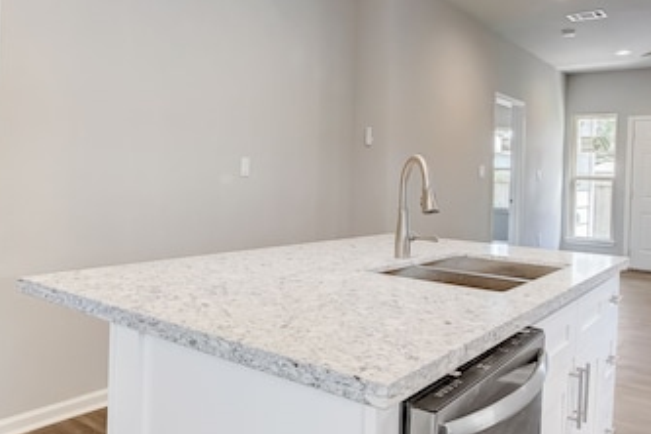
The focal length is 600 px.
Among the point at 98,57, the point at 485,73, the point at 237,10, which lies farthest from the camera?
the point at 485,73

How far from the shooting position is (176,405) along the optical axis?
1.23 metres

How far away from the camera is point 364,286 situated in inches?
64.7

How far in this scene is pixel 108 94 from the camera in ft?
9.01

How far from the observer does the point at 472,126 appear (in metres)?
5.61

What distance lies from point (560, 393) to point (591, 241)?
749 cm

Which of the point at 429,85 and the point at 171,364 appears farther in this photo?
the point at 429,85

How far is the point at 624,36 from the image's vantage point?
6300mm

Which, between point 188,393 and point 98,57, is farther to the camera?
point 98,57

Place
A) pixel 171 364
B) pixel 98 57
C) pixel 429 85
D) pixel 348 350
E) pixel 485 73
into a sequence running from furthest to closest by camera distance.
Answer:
pixel 485 73, pixel 429 85, pixel 98 57, pixel 171 364, pixel 348 350

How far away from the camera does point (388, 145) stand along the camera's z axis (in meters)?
4.38

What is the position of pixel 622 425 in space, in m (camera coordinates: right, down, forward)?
(1.39, 0.98, 3.09)

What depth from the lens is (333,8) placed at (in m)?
4.23

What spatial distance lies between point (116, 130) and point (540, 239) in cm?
622

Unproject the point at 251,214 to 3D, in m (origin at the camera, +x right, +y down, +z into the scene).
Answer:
(-0.47, -0.02, 3.68)

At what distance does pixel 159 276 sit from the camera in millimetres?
1601

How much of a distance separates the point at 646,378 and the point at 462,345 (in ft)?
10.6

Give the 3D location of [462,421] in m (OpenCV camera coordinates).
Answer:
(0.24, 0.36, 1.12)

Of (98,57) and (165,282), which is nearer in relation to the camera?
(165,282)

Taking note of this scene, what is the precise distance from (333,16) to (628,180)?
566 centimetres

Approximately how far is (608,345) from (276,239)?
2080mm

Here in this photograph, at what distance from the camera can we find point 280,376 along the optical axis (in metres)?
0.99

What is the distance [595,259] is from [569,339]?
61 cm
